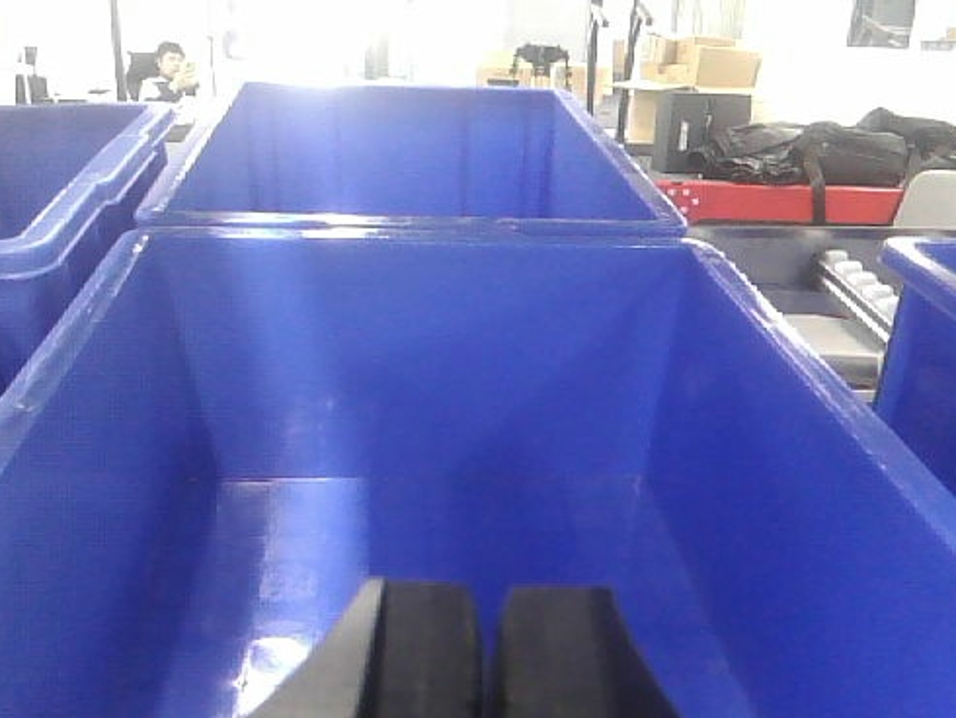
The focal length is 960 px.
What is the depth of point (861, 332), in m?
1.004
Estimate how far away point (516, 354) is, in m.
0.602
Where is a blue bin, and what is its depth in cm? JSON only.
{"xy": [367, 155], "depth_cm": 98.5}
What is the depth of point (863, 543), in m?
0.374
